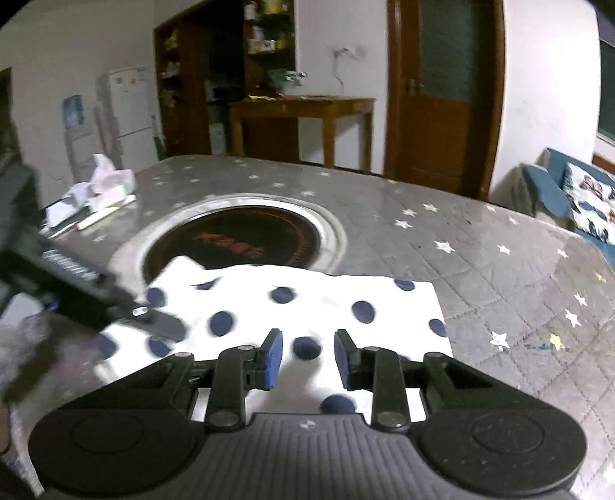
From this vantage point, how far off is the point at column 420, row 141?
2.07 meters
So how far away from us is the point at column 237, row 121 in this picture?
1.74 meters
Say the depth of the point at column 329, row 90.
2.05 meters
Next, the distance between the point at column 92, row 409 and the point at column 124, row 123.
3.62 meters
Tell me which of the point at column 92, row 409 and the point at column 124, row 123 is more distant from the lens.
the point at column 124, row 123
